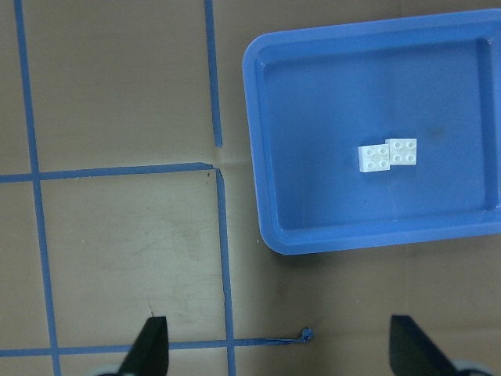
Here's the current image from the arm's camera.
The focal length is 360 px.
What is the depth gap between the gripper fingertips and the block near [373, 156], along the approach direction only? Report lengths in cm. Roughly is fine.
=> 30cm
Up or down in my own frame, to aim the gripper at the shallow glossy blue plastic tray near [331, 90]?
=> up
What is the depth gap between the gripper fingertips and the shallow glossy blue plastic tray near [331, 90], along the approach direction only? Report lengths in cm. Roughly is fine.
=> 32cm
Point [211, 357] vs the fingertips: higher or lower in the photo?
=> lower
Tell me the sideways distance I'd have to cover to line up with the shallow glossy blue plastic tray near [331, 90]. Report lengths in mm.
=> right: 85mm
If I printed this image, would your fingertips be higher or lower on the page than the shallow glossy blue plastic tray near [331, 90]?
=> lower
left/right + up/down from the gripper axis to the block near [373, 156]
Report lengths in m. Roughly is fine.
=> right: 0.13m; up: 0.07m
